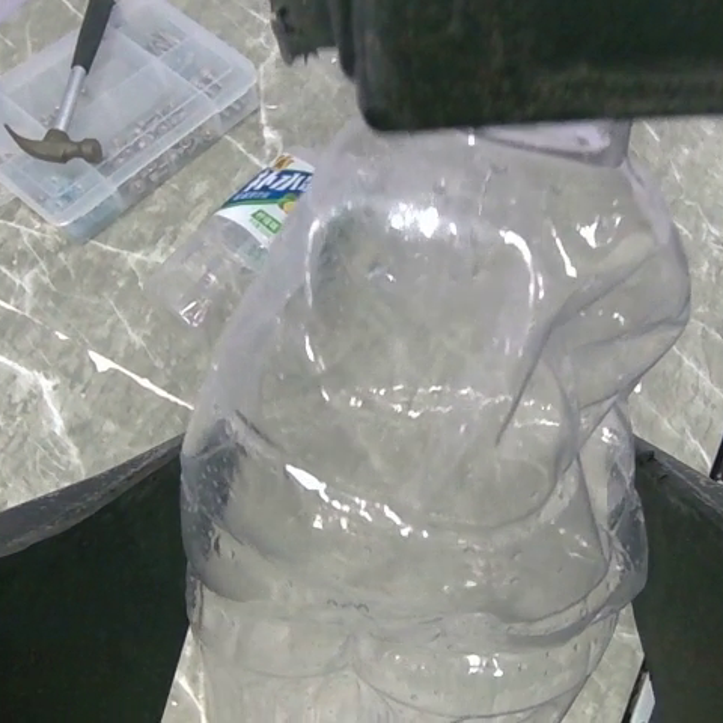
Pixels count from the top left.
Horizontally, the gripper falls on this side of the small hammer near column 56, row 149 in the photo: right
The horizontal direction the small hammer near column 56, row 149 must move in the image to reach the bottle near column 198, row 285 is right.
Vertical direction in the photo, the small hammer near column 56, row 149 to the bottle near column 198, row 285: down.
